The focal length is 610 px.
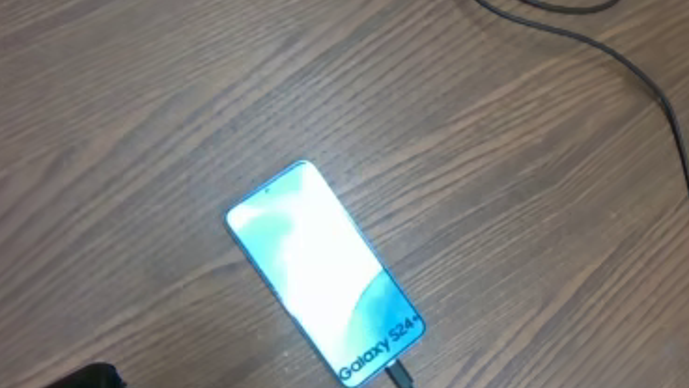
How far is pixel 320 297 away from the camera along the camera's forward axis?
0.45 meters

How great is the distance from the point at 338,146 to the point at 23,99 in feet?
0.72

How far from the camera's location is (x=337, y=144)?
472mm

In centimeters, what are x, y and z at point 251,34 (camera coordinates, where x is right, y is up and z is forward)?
(-7.0, 12.3, 47.7)

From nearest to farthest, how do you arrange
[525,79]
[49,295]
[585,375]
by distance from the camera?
1. [49,295]
2. [585,375]
3. [525,79]

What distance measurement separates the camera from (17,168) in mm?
444

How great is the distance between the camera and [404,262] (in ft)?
1.52

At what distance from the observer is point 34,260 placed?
436 mm

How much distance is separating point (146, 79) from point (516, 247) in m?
0.31

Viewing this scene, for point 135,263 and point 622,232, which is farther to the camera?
point 622,232

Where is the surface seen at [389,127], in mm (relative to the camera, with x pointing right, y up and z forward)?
(37, 52, 478)

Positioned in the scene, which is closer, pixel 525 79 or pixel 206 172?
pixel 206 172

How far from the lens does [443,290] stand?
465 mm

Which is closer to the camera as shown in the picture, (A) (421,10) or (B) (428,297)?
(B) (428,297)

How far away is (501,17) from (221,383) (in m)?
0.36

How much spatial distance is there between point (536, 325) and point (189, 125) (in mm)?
307

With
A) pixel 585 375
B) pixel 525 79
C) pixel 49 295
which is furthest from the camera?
pixel 525 79

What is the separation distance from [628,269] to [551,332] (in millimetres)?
88

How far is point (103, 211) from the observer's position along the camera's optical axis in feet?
1.46

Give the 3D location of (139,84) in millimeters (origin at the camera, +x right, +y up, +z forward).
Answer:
(-147, 80, 462)

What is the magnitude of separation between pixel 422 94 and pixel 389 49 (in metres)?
0.04

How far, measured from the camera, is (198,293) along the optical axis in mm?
444

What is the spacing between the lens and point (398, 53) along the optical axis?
48.9cm
